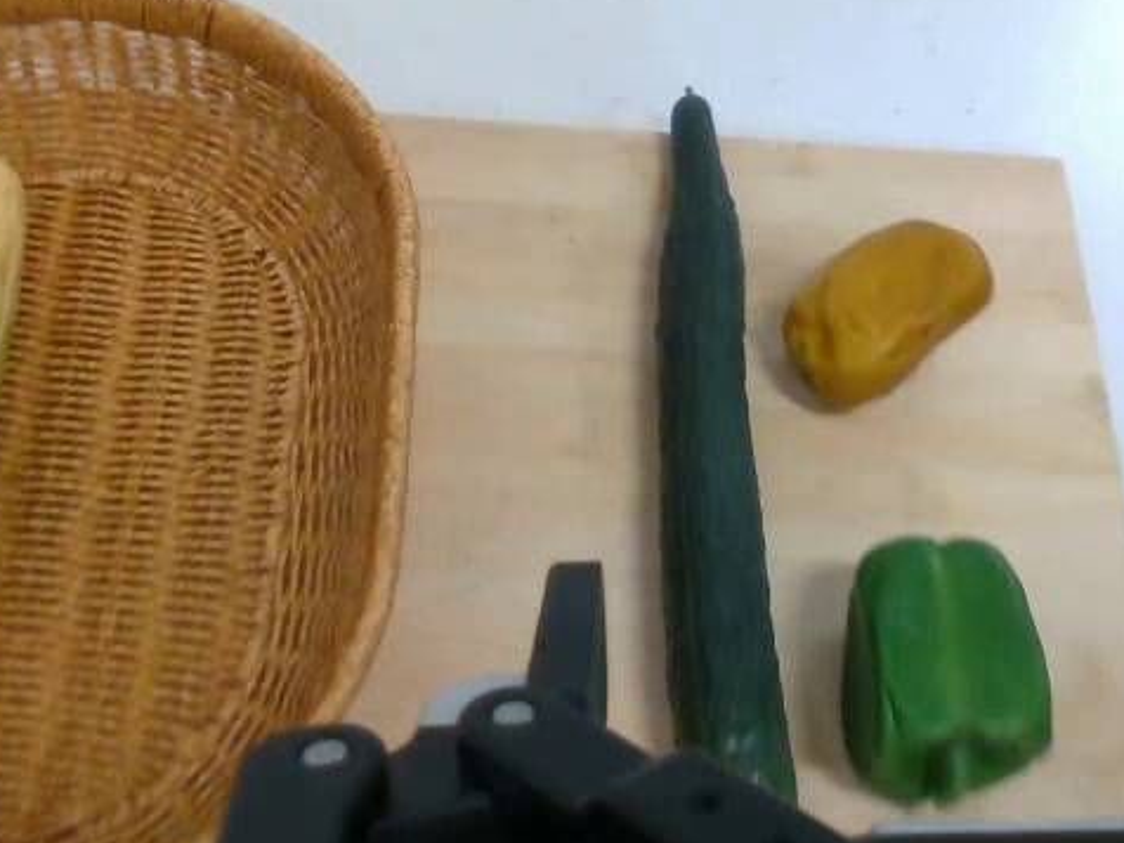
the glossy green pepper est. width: 0.068 m
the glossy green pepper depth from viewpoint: 0.471 m
